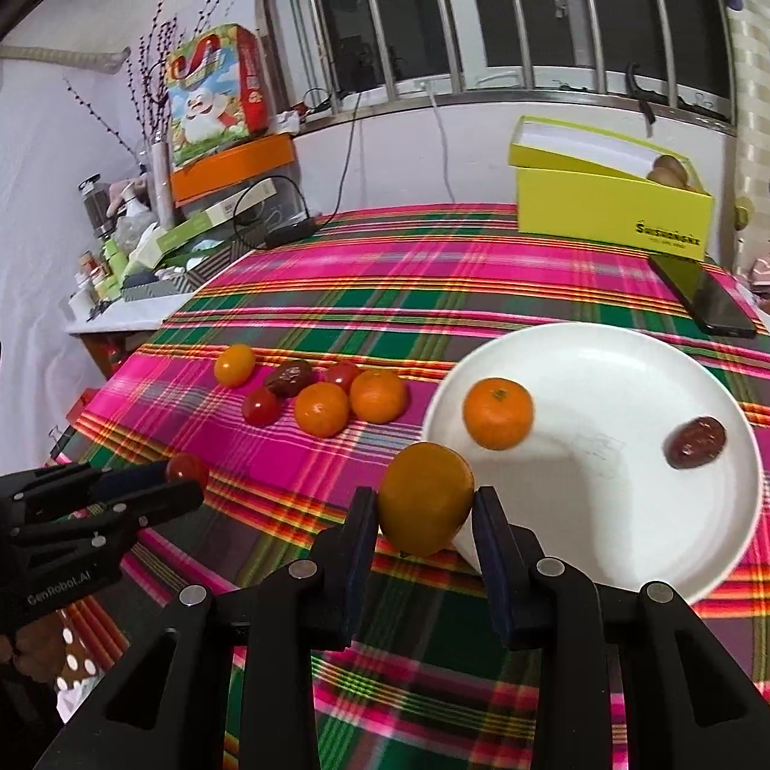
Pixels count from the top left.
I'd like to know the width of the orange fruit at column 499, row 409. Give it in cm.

3.8 centimetres

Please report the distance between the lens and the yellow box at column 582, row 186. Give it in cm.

37.3 centimetres

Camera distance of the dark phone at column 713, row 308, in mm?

270 millimetres

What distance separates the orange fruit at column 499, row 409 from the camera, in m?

0.188 metres

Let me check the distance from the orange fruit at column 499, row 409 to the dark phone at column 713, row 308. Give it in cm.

27.5 centimetres

